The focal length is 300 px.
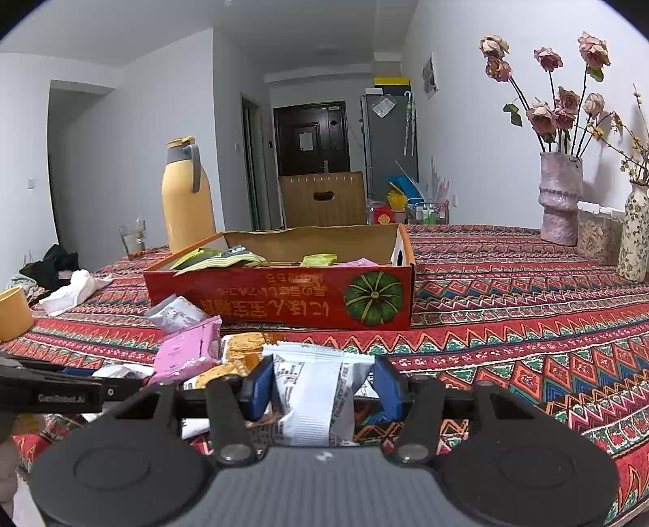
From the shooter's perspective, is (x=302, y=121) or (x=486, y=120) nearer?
(x=486, y=120)

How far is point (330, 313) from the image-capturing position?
0.306 metres

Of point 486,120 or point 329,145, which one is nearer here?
point 486,120

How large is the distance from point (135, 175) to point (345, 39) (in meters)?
2.958

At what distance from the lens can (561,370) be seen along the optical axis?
200 millimetres

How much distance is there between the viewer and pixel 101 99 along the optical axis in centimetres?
228.5

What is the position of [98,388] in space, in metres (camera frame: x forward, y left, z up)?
(0.141, 0.140, -0.059)

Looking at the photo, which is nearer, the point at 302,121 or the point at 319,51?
the point at 319,51

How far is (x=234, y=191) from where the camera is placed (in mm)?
3066

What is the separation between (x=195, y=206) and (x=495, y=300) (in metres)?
0.695

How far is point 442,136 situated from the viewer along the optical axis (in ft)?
6.290

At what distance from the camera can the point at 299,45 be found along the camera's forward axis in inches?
114.05

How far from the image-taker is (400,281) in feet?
0.917

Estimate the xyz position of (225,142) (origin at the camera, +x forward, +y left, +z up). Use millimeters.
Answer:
(2746, 1046, 1563)

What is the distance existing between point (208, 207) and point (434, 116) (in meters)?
2.110

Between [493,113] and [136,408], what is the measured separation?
1.581 meters

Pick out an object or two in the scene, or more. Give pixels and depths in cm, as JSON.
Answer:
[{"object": "box", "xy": [284, 296], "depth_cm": 30.7}]

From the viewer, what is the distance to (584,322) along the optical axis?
26.3cm
